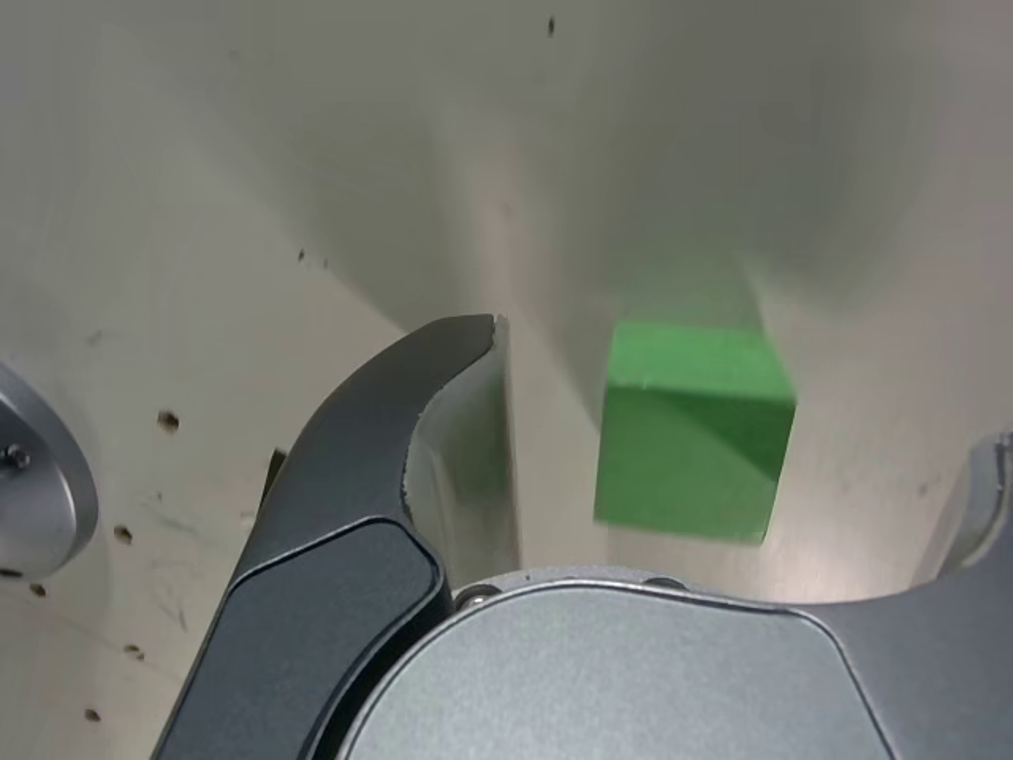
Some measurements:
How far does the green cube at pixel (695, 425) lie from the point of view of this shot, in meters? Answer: Looks like 0.137 m.
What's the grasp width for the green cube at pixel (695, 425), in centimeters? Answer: Somewhere near 4.0 cm.
